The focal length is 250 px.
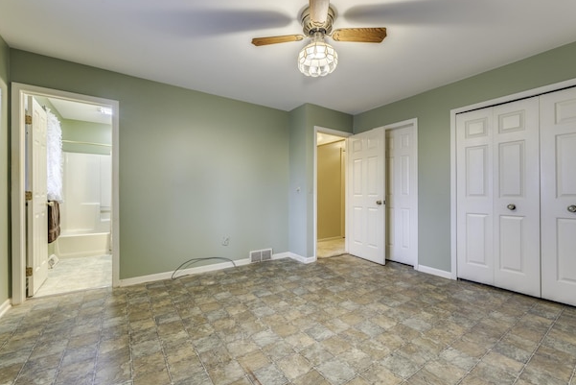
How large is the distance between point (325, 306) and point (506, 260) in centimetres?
215

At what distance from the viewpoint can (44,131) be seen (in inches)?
121

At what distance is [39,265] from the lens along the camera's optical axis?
2.88 metres

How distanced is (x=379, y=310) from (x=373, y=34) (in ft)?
7.66

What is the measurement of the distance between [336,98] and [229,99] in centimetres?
160

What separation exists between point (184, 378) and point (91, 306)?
5.29 feet

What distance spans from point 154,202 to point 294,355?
97.6 inches

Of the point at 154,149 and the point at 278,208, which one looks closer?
the point at 154,149

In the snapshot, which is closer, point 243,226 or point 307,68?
point 307,68

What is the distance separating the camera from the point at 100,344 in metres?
1.84

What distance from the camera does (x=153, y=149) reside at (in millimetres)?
3162

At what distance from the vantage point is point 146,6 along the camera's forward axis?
1.91 m

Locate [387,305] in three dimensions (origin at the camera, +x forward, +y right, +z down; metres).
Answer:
(2.39, 0.97, 1.10)

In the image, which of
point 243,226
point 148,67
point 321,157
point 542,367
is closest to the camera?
point 542,367

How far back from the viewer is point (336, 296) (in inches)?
104

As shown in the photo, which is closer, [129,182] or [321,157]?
[129,182]

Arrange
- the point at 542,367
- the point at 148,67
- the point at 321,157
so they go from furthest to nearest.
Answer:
the point at 321,157
the point at 148,67
the point at 542,367

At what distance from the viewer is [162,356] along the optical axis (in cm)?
168

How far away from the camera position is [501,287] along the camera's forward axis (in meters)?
2.76

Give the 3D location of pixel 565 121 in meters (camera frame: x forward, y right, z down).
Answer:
(2.35, 2.70, -0.69)

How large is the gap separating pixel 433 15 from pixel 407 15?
205mm

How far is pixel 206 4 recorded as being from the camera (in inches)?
74.4

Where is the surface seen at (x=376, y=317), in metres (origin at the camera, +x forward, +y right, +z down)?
(2.17, 0.78, 1.10)
